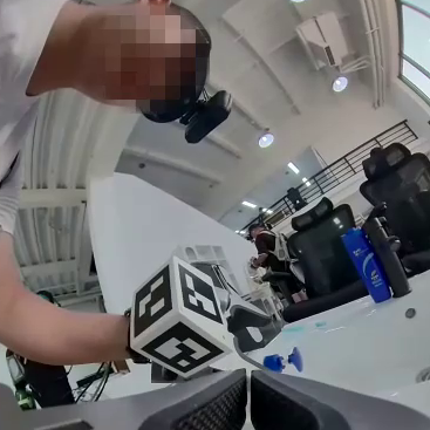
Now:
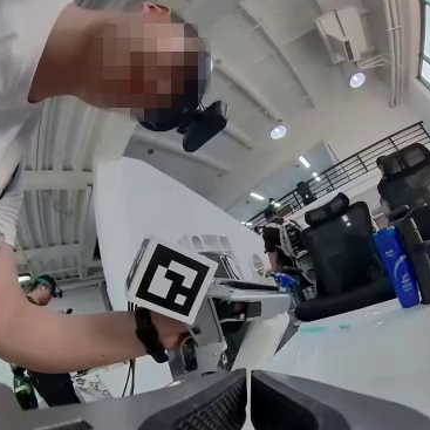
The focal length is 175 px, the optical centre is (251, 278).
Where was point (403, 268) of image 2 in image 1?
[372, 265]
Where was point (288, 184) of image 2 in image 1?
[279, 191]
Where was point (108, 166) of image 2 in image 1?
[101, 183]
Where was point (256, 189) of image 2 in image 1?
[247, 197]
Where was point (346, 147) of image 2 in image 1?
[333, 150]
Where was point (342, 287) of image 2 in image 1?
[331, 288]
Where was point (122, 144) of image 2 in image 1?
[114, 160]
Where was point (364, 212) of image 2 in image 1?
[348, 214]
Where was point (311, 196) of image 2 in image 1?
[301, 201]
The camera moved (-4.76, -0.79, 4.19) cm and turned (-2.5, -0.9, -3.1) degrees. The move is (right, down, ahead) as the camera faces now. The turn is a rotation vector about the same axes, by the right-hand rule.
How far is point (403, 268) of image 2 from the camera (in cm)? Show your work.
Same point in image 1: (372, 265)
Lens distortion: too large to triangulate
Depth by eye ≈ 32.2 cm
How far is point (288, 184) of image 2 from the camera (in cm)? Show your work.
Same point in image 1: (279, 191)
Lens distortion: too large to triangulate
Depth by eye ≈ 557.2 cm
